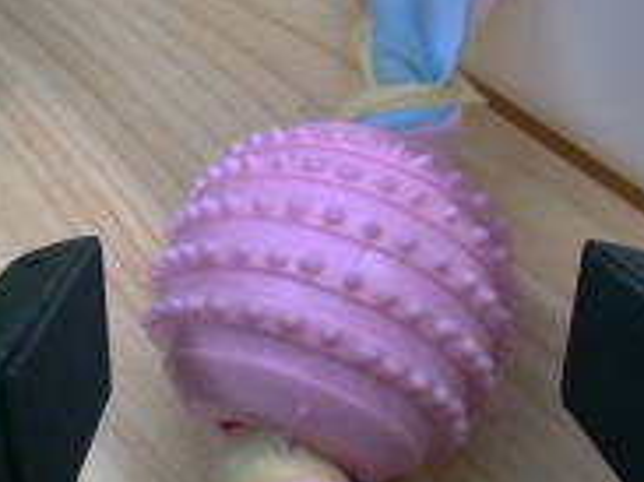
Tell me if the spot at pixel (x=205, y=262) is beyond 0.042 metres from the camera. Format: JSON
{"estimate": true}

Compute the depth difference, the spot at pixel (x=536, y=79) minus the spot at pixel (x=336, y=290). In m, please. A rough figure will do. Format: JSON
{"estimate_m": 0.05}

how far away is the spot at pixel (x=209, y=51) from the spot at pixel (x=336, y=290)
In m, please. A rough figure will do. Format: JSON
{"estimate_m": 0.12}

